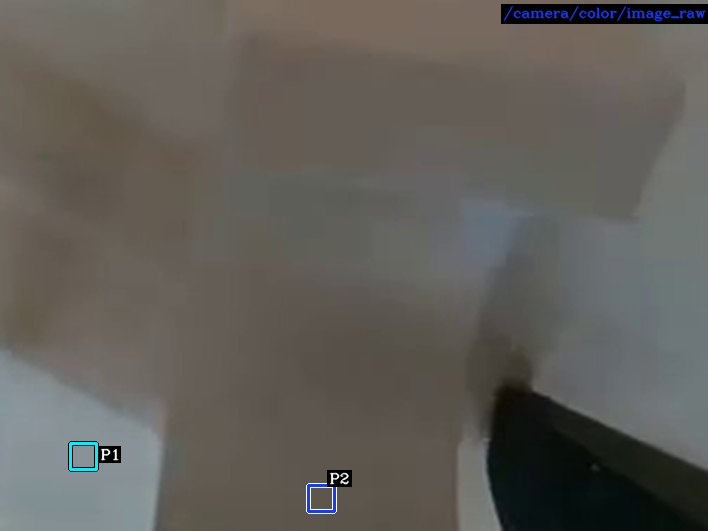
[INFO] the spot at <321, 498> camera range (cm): 10.5
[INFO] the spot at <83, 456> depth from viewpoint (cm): 12.4
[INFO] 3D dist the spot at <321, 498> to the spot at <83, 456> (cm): 3.9
